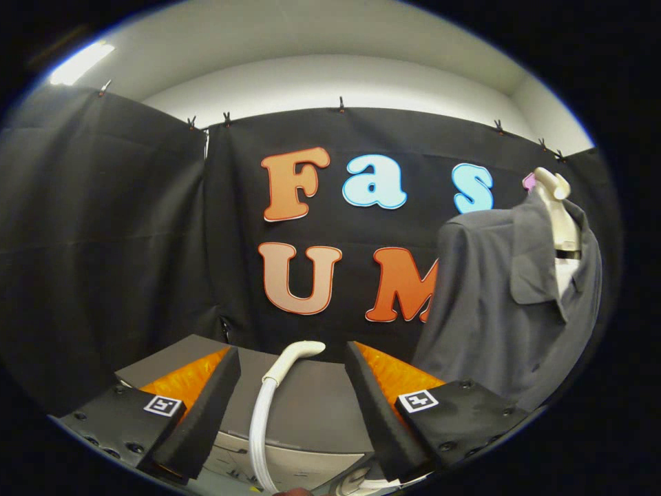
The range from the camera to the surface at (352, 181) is 83.8cm.
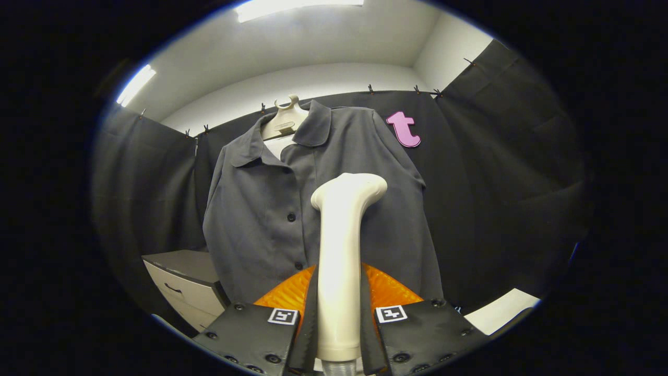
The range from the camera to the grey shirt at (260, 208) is 29.1cm.
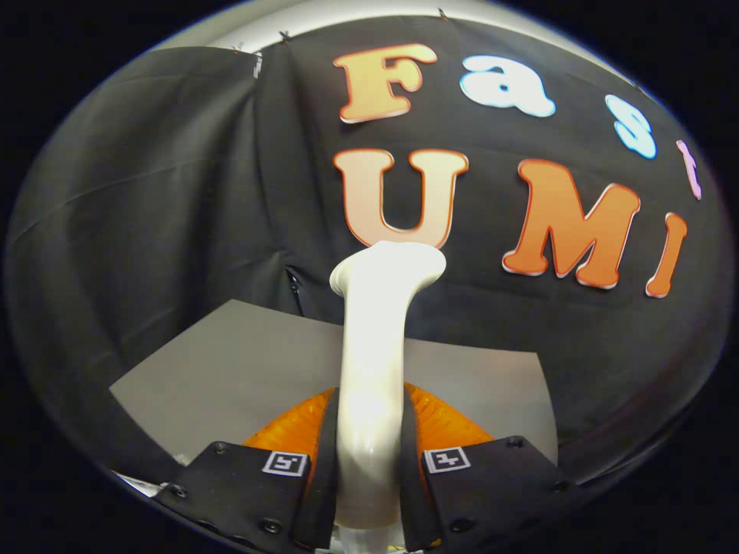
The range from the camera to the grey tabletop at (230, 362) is 27.1cm.
